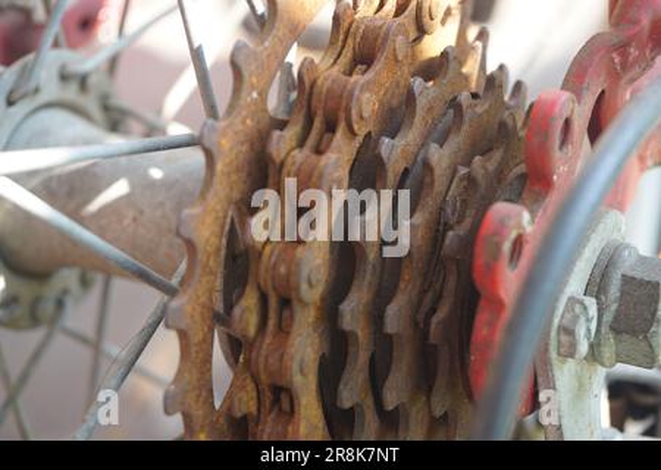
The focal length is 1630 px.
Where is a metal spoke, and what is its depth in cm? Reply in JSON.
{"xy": [128, 359], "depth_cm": 25.2}
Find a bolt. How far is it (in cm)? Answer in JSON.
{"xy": [578, 326], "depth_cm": 23.4}
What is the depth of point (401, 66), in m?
0.25
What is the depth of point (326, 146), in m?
0.24
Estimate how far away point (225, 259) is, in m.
0.24
